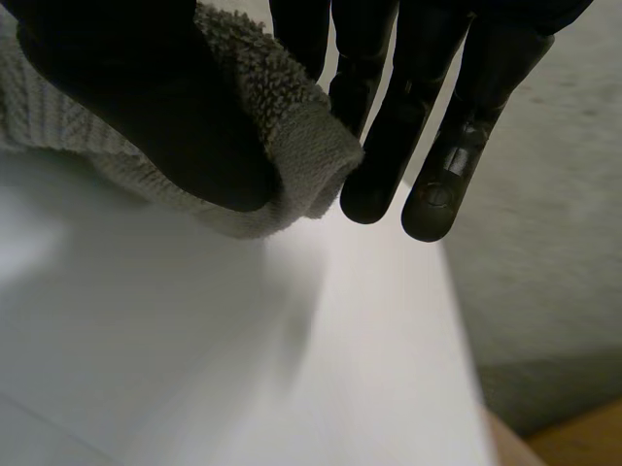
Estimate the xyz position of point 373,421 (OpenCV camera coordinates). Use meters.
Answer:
(0.033, 0.095, 0.188)

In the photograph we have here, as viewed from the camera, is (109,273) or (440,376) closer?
(109,273)

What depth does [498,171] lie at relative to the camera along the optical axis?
58.4 centimetres

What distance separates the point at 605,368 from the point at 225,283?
2.719 ft

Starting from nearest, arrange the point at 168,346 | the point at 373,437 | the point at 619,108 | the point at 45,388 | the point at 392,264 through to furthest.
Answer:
1. the point at 45,388
2. the point at 168,346
3. the point at 373,437
4. the point at 392,264
5. the point at 619,108

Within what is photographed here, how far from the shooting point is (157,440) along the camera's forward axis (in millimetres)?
118

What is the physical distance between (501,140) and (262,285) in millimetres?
505

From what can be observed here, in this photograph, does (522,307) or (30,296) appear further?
(522,307)

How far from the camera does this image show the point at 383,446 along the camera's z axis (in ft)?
0.60

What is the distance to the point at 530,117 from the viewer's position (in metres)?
0.54

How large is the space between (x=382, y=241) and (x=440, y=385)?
0.13 m

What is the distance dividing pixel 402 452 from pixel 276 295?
0.10m

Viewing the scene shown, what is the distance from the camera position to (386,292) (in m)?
0.29

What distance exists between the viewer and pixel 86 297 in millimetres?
133

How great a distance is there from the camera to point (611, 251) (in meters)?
0.60

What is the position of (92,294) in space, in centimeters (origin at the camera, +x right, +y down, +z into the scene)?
(-7.6, 2.3, 13.5)

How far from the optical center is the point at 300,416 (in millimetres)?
160

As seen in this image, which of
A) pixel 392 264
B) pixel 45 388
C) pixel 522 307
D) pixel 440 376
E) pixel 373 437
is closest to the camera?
pixel 45 388

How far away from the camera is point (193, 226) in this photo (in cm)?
19.3

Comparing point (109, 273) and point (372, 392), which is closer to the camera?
point (109, 273)

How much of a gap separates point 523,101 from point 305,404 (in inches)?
21.38

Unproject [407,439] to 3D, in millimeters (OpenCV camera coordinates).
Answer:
(52, 109, 198)

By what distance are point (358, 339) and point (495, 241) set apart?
1.651ft
